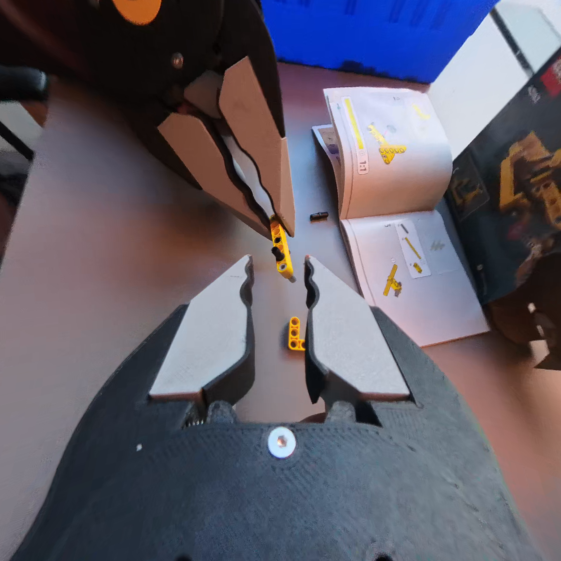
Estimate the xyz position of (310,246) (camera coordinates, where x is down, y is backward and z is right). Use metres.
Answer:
(-0.030, -0.205, 0.026)

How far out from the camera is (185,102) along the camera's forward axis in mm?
144

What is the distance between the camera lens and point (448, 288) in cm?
20.5

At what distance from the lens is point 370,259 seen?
0.204 metres

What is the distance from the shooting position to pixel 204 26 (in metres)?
0.112

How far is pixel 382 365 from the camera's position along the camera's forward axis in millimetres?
71

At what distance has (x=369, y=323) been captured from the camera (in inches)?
3.40

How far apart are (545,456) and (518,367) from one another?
0.062m

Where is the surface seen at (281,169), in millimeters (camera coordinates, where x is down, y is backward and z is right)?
(-68, -145, 1)

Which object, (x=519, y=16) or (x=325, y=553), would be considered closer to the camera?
(x=325, y=553)

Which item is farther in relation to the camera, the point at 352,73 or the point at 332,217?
the point at 352,73

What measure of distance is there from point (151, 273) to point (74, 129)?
0.527 ft

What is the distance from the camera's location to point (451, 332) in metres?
0.193

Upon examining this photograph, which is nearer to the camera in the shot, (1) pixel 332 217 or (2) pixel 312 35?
(1) pixel 332 217

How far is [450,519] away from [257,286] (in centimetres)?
15.9

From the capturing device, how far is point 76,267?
17.4 centimetres
